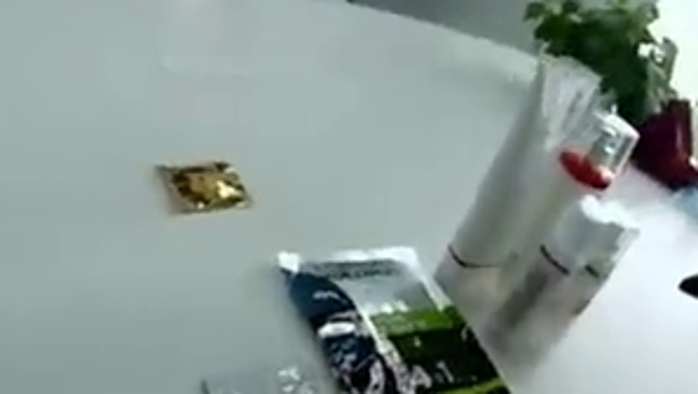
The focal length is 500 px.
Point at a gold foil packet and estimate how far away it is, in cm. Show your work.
Pixel: (200, 188)
Opposite edges: (168, 189), (245, 185)
Size in pixels = sqrt((245 - 168)**2 + (189 - 185)**2) = 77 px
Physical size ~ 6.2 cm
Depth = focal length * physical size / size in pixels = 500 * 6.2 / 77 = 40.3 cm
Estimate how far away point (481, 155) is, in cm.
59.5
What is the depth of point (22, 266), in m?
0.27
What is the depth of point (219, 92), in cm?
52.6
